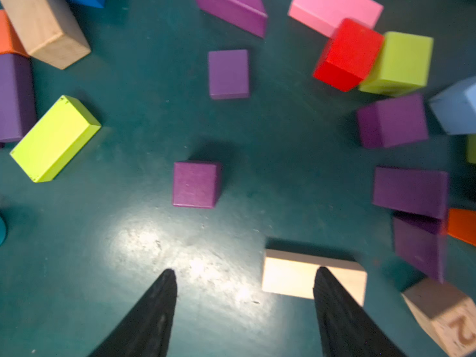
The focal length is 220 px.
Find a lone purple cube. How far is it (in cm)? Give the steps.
Position in the image: (196, 185)
Endpoints: (196, 207), (198, 161)
Size in the image = sqrt((198 - 196)**2 + (207 - 161)**2) = 46 px
Actual size ~ 3.0 cm
Depth = focal length * actual size / size in the image = 220 * 3.0 / 46 = 14.3 cm
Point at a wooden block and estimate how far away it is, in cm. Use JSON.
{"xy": [289, 275], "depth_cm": 16.3}
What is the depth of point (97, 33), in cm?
17.8
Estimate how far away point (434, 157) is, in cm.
17.5
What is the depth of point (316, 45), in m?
0.175
